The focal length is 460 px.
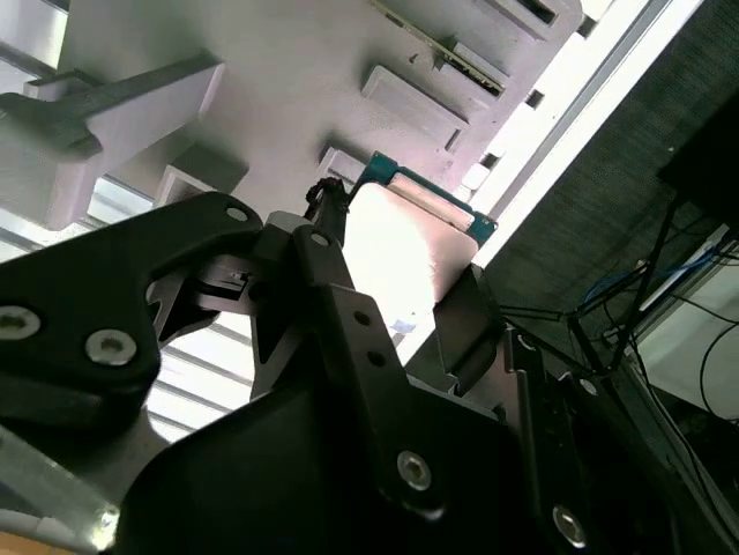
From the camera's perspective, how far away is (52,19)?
0.234 m

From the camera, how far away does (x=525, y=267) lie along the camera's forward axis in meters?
1.262

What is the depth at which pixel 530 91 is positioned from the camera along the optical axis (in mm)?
247

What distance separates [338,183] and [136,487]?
107mm

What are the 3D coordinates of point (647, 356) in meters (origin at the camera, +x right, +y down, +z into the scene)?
(0.767, 0.227, 1.246)

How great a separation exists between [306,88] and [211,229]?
168 mm

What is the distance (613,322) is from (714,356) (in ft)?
0.947

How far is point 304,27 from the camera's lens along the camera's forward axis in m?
0.225

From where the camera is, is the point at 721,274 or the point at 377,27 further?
the point at 721,274

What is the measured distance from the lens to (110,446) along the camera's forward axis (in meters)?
0.062

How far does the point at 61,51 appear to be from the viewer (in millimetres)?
237

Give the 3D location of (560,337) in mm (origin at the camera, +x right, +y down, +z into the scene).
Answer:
(556, 182, 1317)

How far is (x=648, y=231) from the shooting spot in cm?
119.4

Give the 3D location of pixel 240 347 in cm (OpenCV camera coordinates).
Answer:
(-9.6, 5.6, 34.6)

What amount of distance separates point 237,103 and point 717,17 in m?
1.127

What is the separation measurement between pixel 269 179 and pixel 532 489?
231mm

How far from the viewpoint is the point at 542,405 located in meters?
0.093

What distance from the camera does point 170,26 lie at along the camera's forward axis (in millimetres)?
228

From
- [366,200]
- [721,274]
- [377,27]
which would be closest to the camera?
[366,200]

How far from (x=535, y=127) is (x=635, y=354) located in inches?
43.31

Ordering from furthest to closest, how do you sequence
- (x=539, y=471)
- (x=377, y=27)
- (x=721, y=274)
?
(x=721, y=274) > (x=377, y=27) > (x=539, y=471)

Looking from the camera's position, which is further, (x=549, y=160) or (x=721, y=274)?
(x=721, y=274)

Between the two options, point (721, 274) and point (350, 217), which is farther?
point (721, 274)
